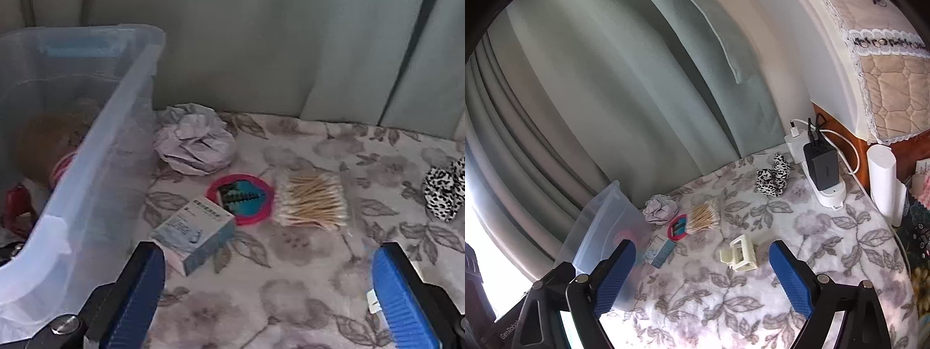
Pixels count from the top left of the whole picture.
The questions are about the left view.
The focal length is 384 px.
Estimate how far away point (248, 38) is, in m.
0.430
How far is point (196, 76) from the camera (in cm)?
46.2
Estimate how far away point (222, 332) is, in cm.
28.4
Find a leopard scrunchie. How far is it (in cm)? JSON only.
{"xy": [450, 189], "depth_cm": 39.0}
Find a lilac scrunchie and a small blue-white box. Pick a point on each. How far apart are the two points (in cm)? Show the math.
Lilac scrunchie: pixel (193, 139), depth: about 41.2 cm
Small blue-white box: pixel (193, 234), depth: about 33.3 cm
Gap across the image: about 8.8 cm
Depth gap = 41.2 - 33.3 = 7.9 cm
Straight-line distance = sqrt(gap across the image^2 + depth gap^2) = sqrt(8.8^2 + 7.9^2) = 11.8 cm
